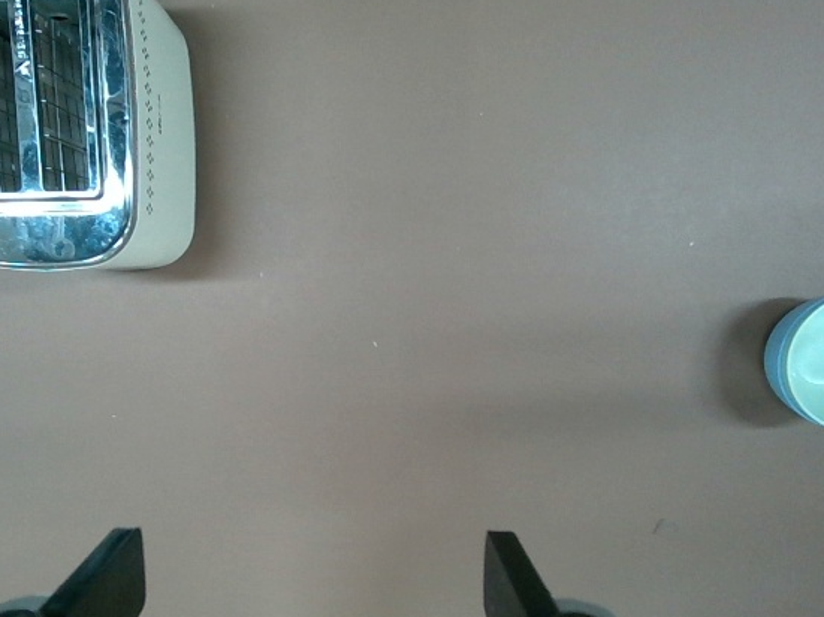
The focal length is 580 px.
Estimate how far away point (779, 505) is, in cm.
62.5
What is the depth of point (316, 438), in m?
0.633
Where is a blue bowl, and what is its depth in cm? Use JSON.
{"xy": [796, 344], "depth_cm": 53.7}
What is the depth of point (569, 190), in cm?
58.8
